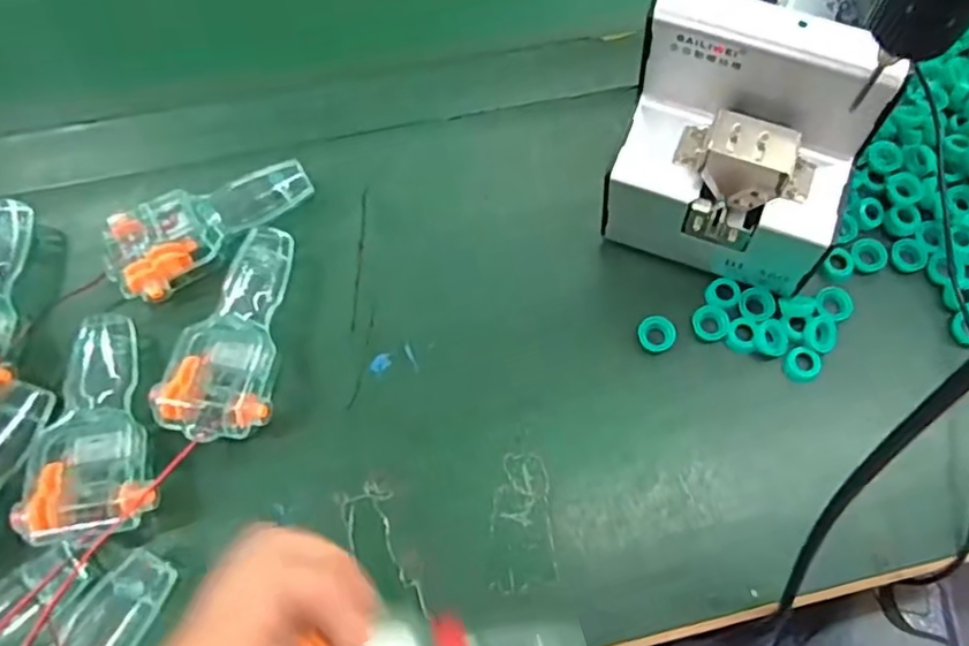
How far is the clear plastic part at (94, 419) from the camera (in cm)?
38.2
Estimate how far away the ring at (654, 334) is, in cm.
42.1
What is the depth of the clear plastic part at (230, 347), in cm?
40.7
